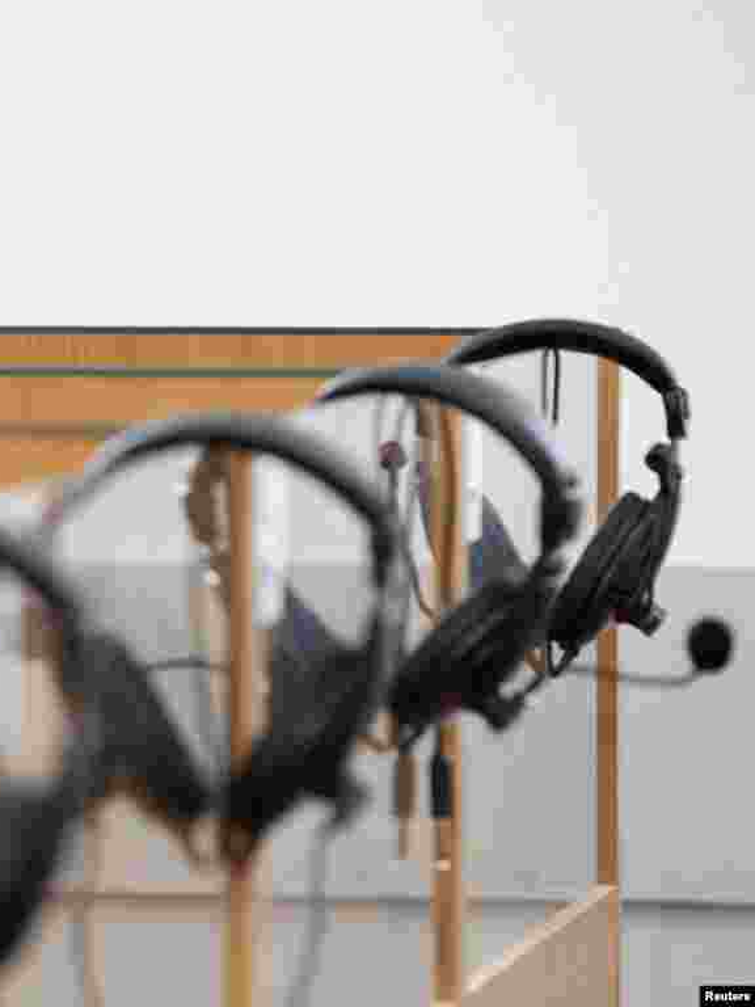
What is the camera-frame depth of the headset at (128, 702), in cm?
279.2
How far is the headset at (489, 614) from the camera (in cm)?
349.4
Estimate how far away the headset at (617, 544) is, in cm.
381.8
